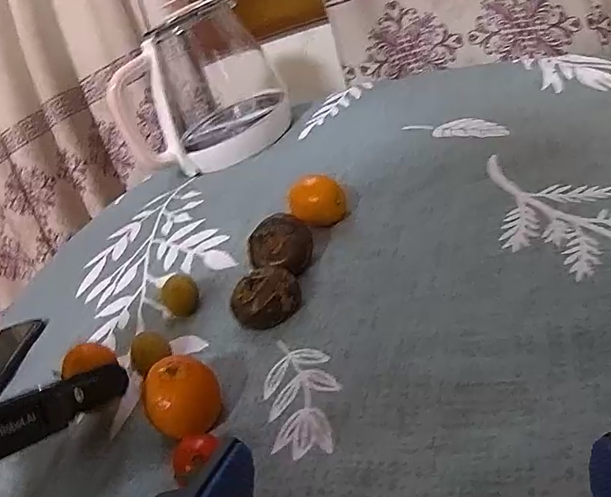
Subtracting the depth of pixel 157,44 from that of pixel 118,141 gives 32.0cm.
The range offset of pixel 354,44 beyond pixel 428,285 is 36.4cm.
From the lens, pixel 382,272 is about 26.4cm away.
Pixel 569,217 is at a depth of 23.9cm.
Along the camera's viewing axis, pixel 569,162 is 28.6cm out.
